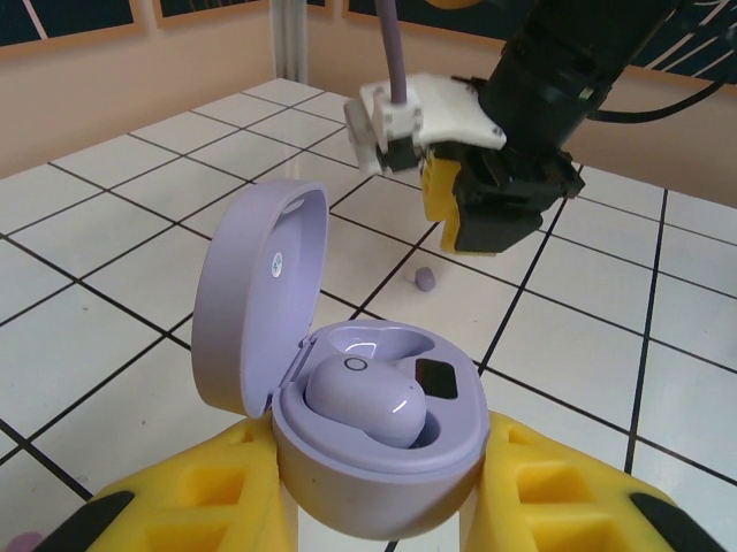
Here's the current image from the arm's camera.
Determine whether pixel (513, 117) or the lavender charging case at (380, 472) is closer to the camera.
The lavender charging case at (380, 472).
For this image, determine the depth of pixel (532, 407). In inches, please.
About 11.6 inches.
How far from the camera would you say pixel (328, 464) is (inches)?
About 2.7 inches.
Compared with pixel (182, 384), is pixel (67, 56) closer to the camera? Return a boolean.
False
In this image, which is closer: pixel (597, 375) or pixel (22, 470)?
Pixel (22, 470).
